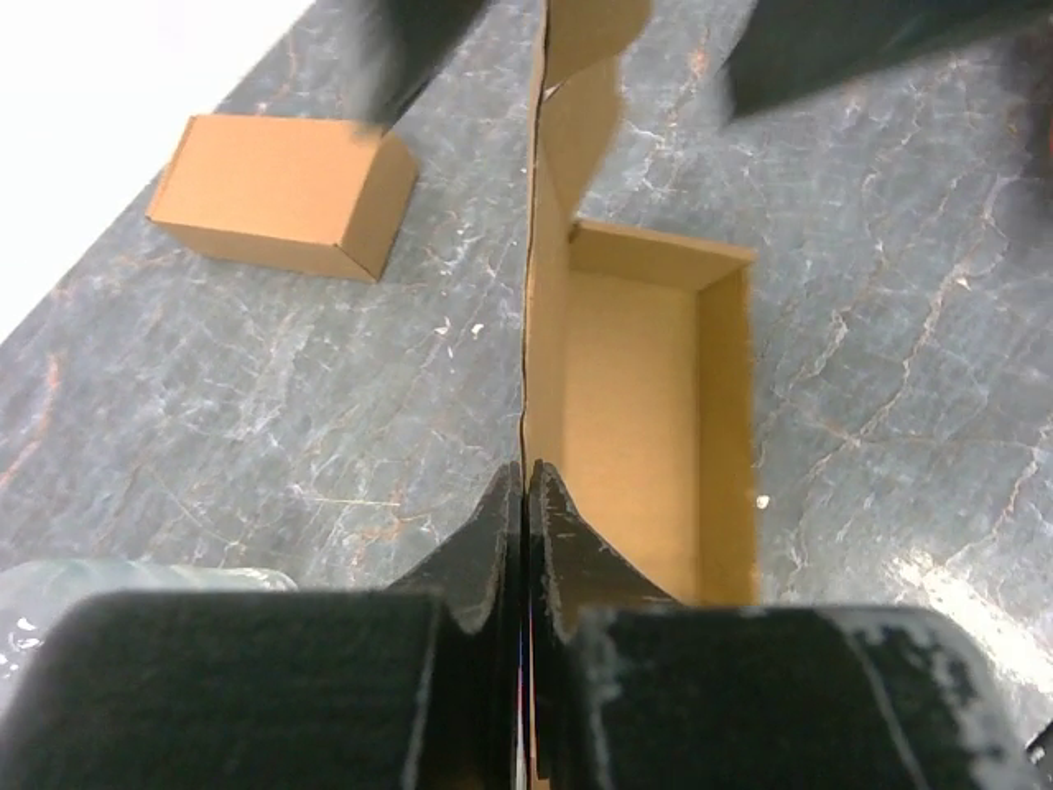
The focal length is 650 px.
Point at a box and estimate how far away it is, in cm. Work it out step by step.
Pixel: (305, 196)
Edge pixels: (269, 265), (293, 119)
Apparent size = sqrt((293 - 269)^2 + (265 - 119)^2) = 148 px
True size ≈ 10.3 cm
Depth = focal length * true size / apparent size = 650 * 10.3 / 148 = 45.2 cm
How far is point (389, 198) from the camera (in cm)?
44.1
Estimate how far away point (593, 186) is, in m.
0.422
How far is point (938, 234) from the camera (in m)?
0.349
